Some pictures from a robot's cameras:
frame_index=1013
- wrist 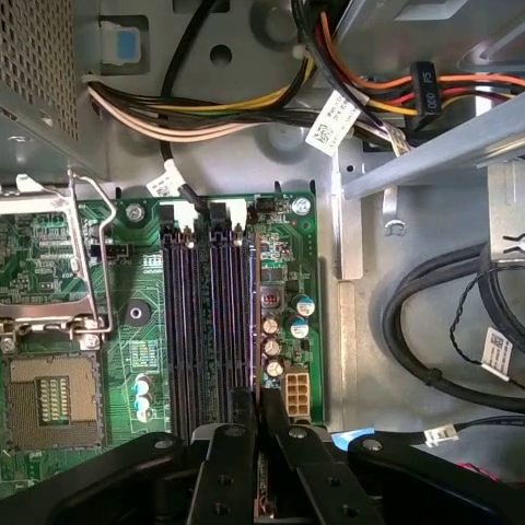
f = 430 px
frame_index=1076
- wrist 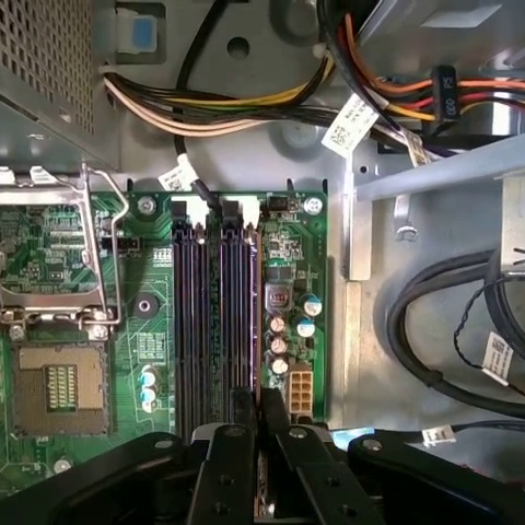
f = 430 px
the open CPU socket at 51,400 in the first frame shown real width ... 4 centimeters.
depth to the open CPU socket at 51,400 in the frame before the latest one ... 19 centimeters.
